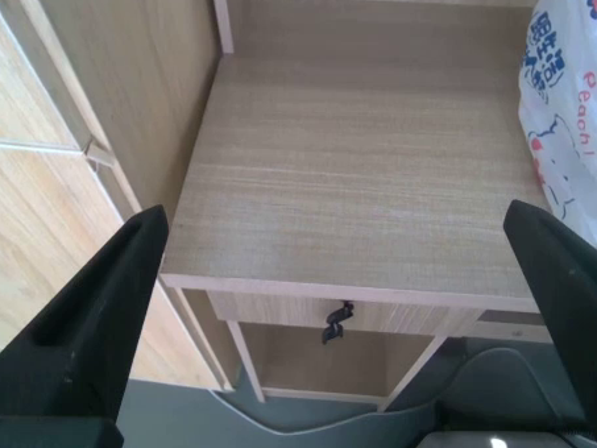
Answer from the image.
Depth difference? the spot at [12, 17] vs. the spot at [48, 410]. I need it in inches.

around 6.6 inches

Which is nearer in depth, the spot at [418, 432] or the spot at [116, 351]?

the spot at [116, 351]

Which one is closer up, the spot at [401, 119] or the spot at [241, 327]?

the spot at [401, 119]

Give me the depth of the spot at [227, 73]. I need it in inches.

around 20.7 inches

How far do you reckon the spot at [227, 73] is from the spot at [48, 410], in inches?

around 19.9 inches

